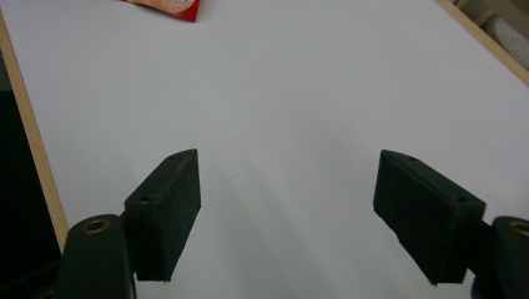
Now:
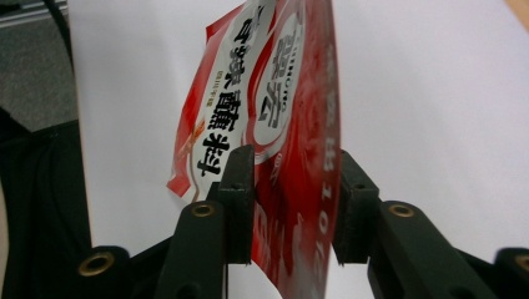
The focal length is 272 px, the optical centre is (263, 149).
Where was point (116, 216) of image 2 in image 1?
[74, 118]
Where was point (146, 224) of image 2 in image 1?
[117, 124]
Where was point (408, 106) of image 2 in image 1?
[352, 25]
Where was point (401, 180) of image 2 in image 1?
[363, 75]
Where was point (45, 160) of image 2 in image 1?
out of view
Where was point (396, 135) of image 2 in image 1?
[349, 44]
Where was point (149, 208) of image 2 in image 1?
[118, 108]
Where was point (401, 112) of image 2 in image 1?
[348, 29]
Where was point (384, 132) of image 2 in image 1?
[340, 42]
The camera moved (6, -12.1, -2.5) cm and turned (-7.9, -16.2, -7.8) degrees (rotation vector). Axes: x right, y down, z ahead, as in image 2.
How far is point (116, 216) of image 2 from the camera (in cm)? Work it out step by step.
In image 1: (74, 118)
Lens distortion: small
Corrected for the turn = (74, 118) rotated by (7.9, 16.2, 7.8) degrees = (175, 68)
Parallax in y = 68 - 216 = -148 px
Pixels from centre = 68 - 149 = -81 px
Depth = (focal length * move down - pixels from centre * move ahead) / parallax = (272 * (-12.1) - (-81) * (-2.5)) / (-148) = (-3291.2 - 202.5) / (-148) = -3493.7 / (-148) = 23.6 cm
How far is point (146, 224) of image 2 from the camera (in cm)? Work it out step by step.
In image 1: (117, 124)
Lens distortion: small
Corrected for the turn = (117, 124) rotated by (7.9, 16.2, 7.8) degrees = (209, 76)
Parallax in y = 76 - 224 = -148 px
Pixels from centre = 76 - 149 = -73 px
Depth = (focal length * move down - pixels from centre * move ahead) / parallax = (272 * (-12.1) - (-73) * (-2.5)) / (-148) = (-3291.2 - 182.5) / (-148) = -3473.7 / (-148) = 23.5 cm
